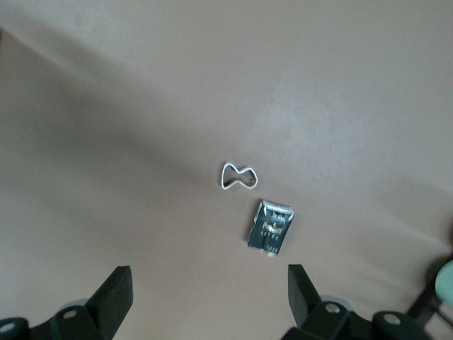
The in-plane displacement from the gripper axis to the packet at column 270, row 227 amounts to 76 millimetres to the right and 53 millimetres down.
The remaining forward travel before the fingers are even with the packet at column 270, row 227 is 245 millimetres.
